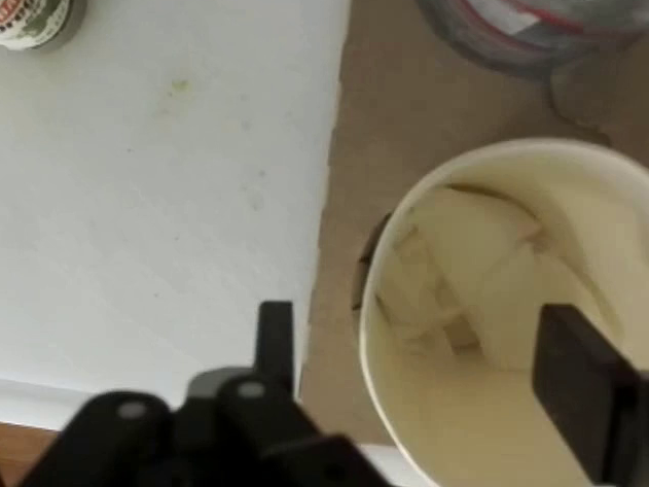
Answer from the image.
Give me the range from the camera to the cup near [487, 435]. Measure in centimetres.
21.3 cm.
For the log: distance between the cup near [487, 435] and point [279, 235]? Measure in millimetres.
133 mm.
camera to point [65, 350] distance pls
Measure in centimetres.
32.6 cm.
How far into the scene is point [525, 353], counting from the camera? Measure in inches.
9.6 in.
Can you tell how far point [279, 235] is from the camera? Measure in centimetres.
31.4 cm.
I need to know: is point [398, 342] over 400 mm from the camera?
No.
